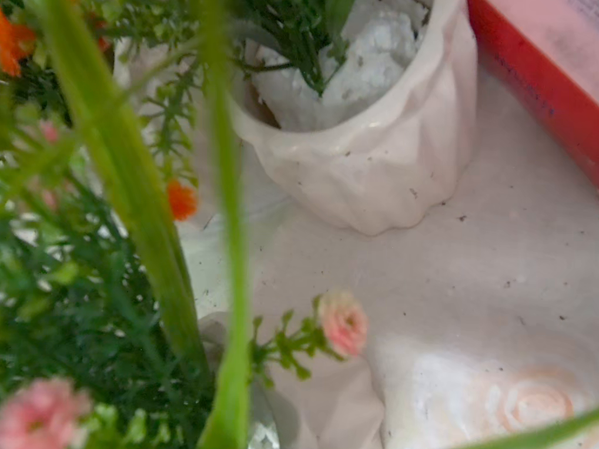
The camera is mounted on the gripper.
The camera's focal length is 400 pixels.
> distance from camera to the spot at pixel (536, 144) (centimetres)? Round it.
17 centimeters
> Estimate depth: the spot at pixel (497, 266). Use centimetres. Round it.
16 centimeters
> What is the distance between the camera and the spot at pixel (518, 399) (centimetres)? Round it.
15 centimeters
> Find the distance between the spot at pixel (284, 268) and the camera. Use centimetres. Round it.
20 centimeters
> What's the range from the camera to the spot at pixel (388, 197) (centimetres)? Round it.
16 centimeters
> From where the camera is, is the spot at pixel (428, 63) the more distant one compared to the spot at pixel (445, 184)?
No
